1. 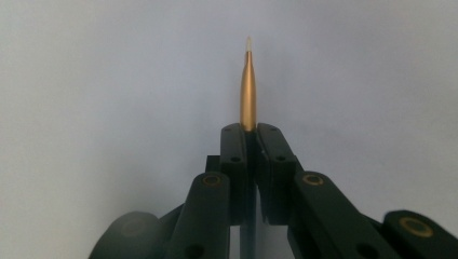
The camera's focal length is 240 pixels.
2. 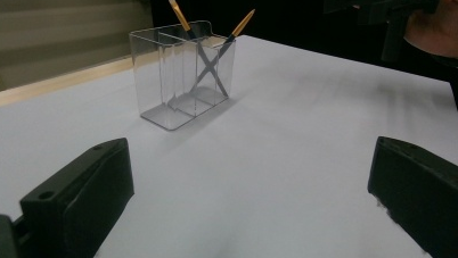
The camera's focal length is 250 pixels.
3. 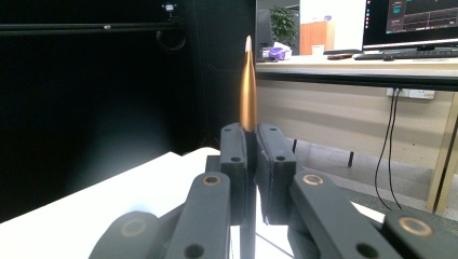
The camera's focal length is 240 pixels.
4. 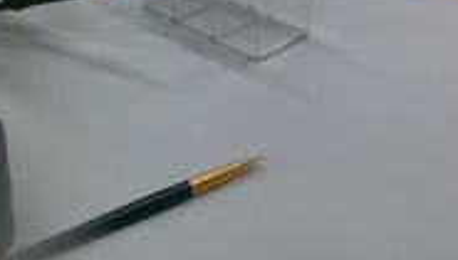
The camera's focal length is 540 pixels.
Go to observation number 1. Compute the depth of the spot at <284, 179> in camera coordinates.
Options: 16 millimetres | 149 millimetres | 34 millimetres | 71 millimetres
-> 71 millimetres
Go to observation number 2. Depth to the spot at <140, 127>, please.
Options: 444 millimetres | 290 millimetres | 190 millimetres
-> 290 millimetres
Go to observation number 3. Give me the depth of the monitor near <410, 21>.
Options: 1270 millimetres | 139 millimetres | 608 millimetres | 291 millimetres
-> 1270 millimetres
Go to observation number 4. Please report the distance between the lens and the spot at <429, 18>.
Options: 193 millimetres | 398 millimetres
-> 398 millimetres
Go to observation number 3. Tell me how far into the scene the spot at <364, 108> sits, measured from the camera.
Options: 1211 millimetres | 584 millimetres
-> 1211 millimetres
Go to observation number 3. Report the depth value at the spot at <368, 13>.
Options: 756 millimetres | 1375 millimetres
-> 1375 millimetres
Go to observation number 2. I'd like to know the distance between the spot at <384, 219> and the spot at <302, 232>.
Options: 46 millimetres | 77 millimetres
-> 77 millimetres
